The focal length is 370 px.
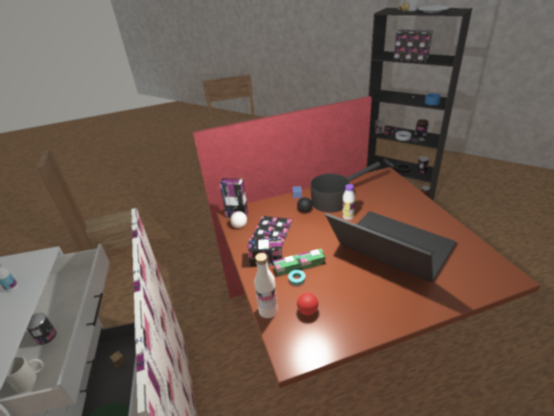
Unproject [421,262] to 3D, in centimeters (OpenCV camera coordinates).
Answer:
(43.7, 16.4, 112.8)

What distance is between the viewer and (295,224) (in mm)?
1537

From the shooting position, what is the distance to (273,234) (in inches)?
58.13

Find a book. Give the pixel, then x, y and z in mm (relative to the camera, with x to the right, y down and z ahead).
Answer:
(273, 228), at (-16, 82, 1508)

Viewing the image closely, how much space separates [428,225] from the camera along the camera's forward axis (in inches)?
57.61

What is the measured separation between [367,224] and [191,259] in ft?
5.027

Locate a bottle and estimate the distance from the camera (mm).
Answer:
(348, 203), 1485 mm

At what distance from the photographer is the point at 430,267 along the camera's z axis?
1.121 metres

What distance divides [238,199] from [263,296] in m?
0.542

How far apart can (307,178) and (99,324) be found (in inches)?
53.88

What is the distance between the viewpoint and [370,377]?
1.833 meters

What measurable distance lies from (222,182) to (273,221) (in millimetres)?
267

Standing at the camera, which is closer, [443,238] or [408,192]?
[443,238]

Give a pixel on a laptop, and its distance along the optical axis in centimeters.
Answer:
[394,248], 115.3 centimeters

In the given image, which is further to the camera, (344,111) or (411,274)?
(344,111)

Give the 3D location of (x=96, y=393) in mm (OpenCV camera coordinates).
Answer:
(-900, 926, 1856)

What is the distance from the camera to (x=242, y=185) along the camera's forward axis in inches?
60.09

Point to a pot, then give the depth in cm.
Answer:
(332, 187), 169.7 cm

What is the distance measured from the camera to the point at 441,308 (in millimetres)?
1139

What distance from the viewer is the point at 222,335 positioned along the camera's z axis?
2.095 metres

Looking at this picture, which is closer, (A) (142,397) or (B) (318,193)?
(A) (142,397)
